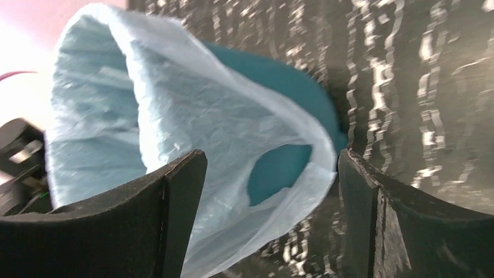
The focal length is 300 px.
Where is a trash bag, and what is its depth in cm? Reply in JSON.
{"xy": [160, 95], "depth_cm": 17.9}
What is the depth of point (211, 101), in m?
0.207
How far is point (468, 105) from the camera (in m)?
0.311
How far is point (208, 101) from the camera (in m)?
0.205
